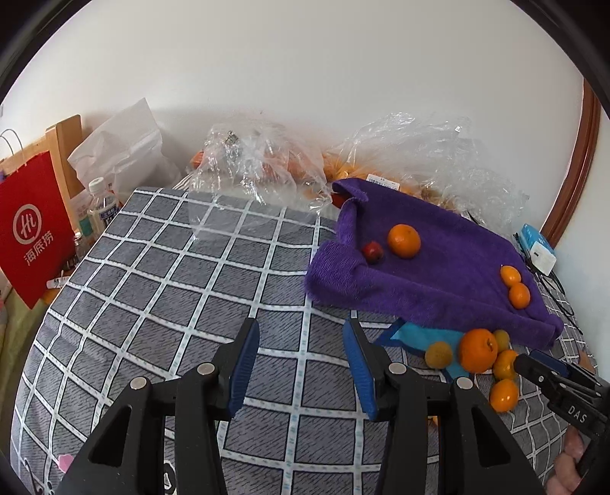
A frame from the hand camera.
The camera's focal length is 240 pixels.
Prompt: For this image, determine the depth of the spot at (246,366).
Response: Around 83 mm

Prompt: the spot at (327,454) or the spot at (159,273) nearer to camera
Response: The spot at (327,454)

Prompt: Is the spot at (277,433) more than 300 mm from where the picture was taken? True or false?
Response: False

Prompt: Order the spot at (441,119) and the spot at (319,265) by distance to the camera: which is closest?
Response: The spot at (319,265)

